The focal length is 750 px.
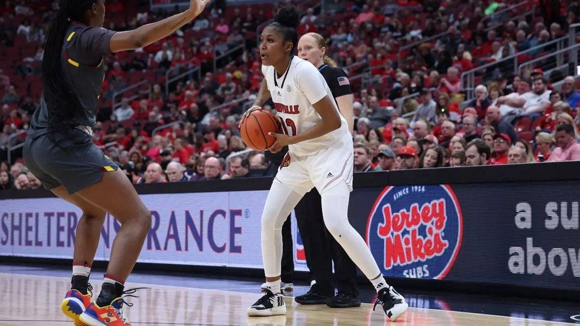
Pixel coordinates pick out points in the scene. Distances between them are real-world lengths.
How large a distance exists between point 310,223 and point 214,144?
8144 millimetres

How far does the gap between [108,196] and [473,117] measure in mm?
6621

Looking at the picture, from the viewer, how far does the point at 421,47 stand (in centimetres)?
1570

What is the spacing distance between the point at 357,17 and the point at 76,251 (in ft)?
55.4

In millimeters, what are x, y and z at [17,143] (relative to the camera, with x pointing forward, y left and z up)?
(18180, 6537, 475)

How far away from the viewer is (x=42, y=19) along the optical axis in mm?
26185

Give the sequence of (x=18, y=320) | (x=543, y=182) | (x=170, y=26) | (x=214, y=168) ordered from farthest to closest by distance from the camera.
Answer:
1. (x=214, y=168)
2. (x=543, y=182)
3. (x=18, y=320)
4. (x=170, y=26)

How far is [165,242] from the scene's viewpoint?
9.27 metres

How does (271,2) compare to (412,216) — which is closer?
(412,216)

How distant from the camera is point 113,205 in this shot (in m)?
4.05

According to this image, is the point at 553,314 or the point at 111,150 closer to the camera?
the point at 553,314

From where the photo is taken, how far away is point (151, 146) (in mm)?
14769

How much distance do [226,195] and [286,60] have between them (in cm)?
371

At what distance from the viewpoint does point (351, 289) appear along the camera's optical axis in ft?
18.8

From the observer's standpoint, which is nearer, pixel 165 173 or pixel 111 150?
pixel 165 173

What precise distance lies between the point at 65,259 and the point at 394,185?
210 inches

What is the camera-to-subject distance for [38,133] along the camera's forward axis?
161 inches

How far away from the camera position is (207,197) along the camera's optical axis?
8.71 meters

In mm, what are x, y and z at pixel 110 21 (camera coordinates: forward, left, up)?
(27090, 6414, 5070)

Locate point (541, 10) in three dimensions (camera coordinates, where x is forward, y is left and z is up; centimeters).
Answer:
(1490, -499, 303)

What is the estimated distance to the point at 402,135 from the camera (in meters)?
9.60

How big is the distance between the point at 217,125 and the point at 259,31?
7.91 metres

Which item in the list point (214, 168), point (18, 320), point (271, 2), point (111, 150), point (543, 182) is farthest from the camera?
point (271, 2)
